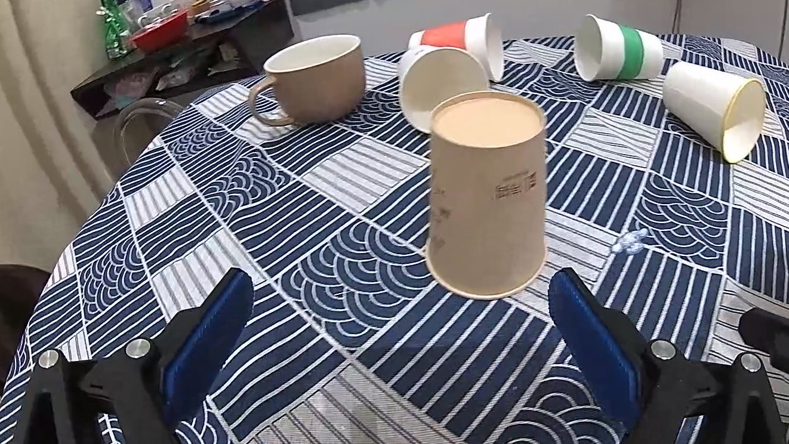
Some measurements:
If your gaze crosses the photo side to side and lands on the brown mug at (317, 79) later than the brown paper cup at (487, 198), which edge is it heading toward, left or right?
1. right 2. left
2. left
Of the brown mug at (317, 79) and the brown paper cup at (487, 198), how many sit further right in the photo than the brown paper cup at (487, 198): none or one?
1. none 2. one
1. none
